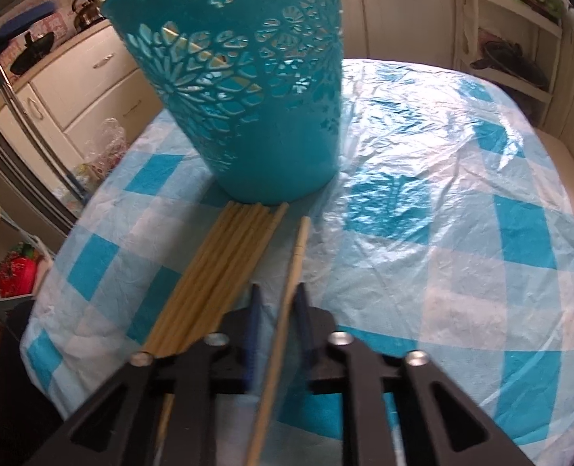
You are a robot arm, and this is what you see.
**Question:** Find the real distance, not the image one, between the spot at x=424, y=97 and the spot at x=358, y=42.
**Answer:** Looks like 34.0 in.

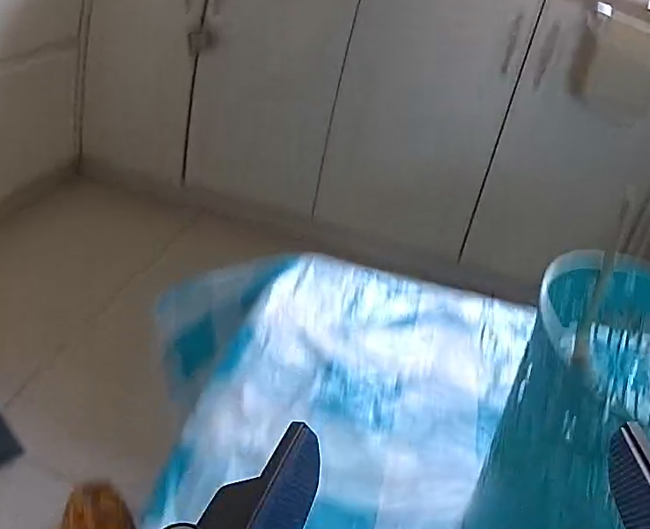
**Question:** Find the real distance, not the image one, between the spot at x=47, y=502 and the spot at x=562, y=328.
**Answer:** Looks like 30.1 in.

